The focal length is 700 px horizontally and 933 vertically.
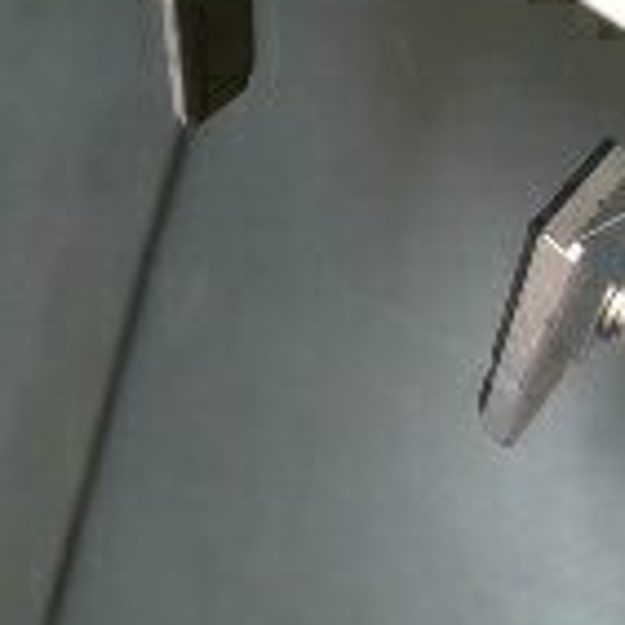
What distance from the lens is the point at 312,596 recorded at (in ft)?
0.889

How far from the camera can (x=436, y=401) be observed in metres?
0.256

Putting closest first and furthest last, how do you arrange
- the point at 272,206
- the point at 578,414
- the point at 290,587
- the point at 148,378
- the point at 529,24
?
1. the point at 578,414
2. the point at 529,24
3. the point at 290,587
4. the point at 272,206
5. the point at 148,378

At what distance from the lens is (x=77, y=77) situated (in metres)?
0.299

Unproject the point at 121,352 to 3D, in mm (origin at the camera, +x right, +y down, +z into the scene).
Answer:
(-90, 14, 326)

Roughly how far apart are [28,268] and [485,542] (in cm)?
20.9

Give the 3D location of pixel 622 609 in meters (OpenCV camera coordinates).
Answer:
(0.100, 0.072, 0.220)

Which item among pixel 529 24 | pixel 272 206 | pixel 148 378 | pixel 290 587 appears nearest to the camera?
pixel 529 24

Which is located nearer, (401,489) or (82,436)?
(401,489)

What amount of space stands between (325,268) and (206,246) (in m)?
0.061

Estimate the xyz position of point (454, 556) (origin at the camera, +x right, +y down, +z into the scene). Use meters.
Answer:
(0.051, 0.066, 0.247)

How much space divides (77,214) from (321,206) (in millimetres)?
109

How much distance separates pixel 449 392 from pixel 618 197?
155mm

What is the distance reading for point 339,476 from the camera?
0.890 feet

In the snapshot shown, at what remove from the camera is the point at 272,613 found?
0.914ft

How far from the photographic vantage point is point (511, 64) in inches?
10.07

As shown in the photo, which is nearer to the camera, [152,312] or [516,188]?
[516,188]

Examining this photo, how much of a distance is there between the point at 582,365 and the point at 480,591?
0.225 ft

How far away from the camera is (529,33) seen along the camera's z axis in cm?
25.4

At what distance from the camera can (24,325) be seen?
30.6 cm

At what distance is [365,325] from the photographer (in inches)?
10.72

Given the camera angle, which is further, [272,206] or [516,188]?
[272,206]

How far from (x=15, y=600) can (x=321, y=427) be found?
0.543 ft
